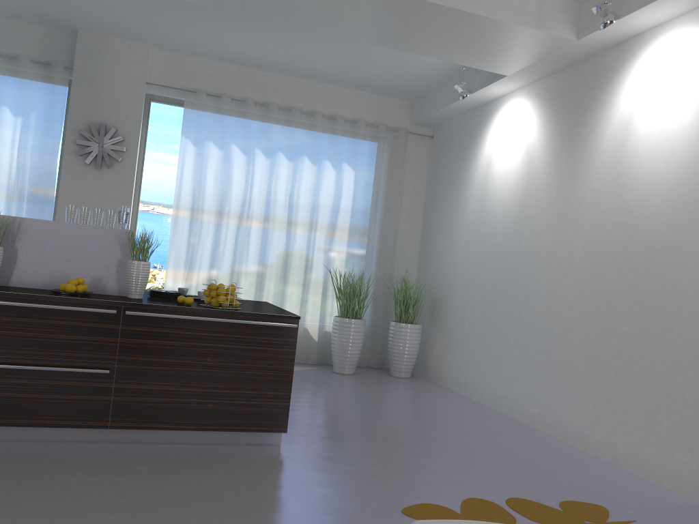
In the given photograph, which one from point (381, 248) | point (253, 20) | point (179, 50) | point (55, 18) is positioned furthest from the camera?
point (381, 248)

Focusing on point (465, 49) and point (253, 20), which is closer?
point (465, 49)

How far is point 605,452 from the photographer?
4.45 metres

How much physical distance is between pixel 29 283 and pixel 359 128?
184 inches

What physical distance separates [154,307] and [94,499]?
120 centimetres

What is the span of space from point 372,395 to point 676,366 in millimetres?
2851

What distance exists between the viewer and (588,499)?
3551 millimetres

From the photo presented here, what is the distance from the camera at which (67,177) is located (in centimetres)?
656

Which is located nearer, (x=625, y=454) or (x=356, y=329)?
(x=625, y=454)

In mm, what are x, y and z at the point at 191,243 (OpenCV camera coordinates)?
(-1837, -210, 7038)

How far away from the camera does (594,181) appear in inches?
192

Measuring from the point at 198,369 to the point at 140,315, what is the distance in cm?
49

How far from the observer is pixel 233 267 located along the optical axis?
719 centimetres

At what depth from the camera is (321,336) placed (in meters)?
7.52

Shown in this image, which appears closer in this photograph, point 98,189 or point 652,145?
point 652,145

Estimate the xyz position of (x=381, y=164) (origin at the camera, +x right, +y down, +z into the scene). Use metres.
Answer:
(0.40, -1.25, 7.72)

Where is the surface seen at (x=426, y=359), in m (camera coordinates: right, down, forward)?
(0.95, 1.19, 7.42)

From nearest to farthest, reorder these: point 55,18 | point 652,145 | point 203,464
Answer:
point 203,464
point 652,145
point 55,18

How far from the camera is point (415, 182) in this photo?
7979 mm

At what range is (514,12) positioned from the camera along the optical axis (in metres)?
4.63

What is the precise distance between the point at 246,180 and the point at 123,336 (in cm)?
385

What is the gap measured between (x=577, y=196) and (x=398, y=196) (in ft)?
9.95

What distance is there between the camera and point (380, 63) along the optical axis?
21.8 ft
